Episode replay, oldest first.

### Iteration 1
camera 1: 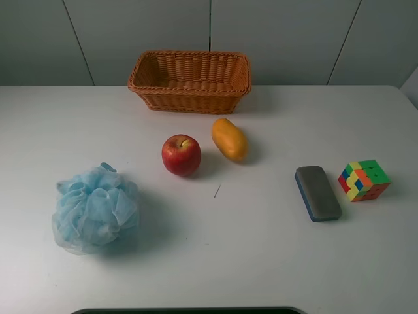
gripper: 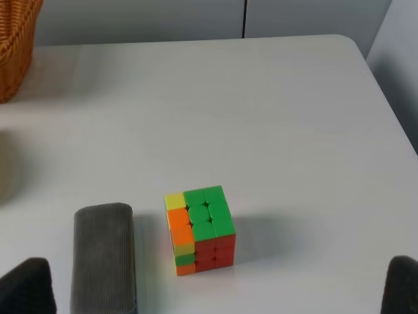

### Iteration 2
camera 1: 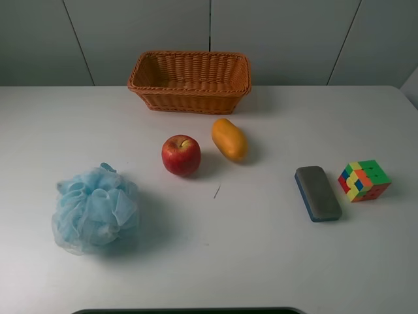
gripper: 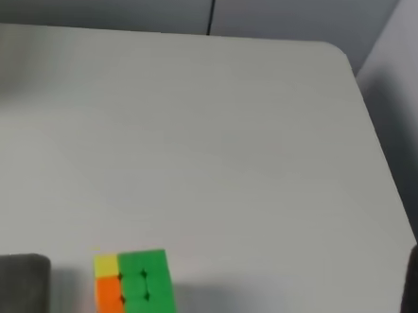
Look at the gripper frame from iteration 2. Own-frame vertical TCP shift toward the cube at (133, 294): down
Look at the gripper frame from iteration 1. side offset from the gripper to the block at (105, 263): left by 0.079 metres
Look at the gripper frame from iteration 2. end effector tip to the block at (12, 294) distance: 0.325 metres
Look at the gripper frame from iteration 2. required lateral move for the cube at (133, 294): left
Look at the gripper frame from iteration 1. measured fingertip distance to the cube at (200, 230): 0.216 metres
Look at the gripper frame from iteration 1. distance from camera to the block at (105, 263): 0.361 metres
